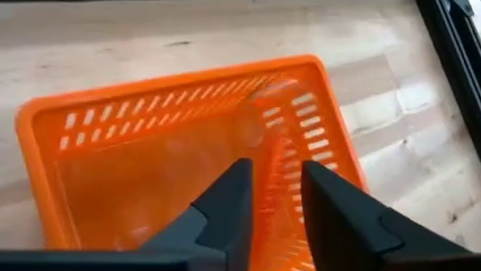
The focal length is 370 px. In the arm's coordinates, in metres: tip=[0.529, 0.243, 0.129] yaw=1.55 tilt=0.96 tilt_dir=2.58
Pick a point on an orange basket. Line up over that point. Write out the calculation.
Orange basket: pixel (130, 145)
Spot straight below the gripper: (149, 222)
Gap right in the picture: about -0.015 m
Gap up in the picture: about 0.039 m
Picture right, in the arm's axes = (cos(yaw), sin(yaw)) = (cos(1.55), sin(1.55)) = (0.021, 1.000)
Picture up, in the arm's axes = (-sin(yaw), cos(yaw)) = (-1.000, 0.021)
Move = gap right * picture right + gap up * picture up = -0.015 * (0.021, 1.000) + 0.039 * (-1.000, 0.021) = (-0.039, -0.014) m
New position = tip + move = (0.529, 0.243) + (-0.039, -0.014) = (0.490, 0.229) m
Distance to move = sqrt((-0.039)^2 + (-0.014)^2) = 0.041 m
Already lined up (within 0.02 m)? 0.041 >= 0.02, so no
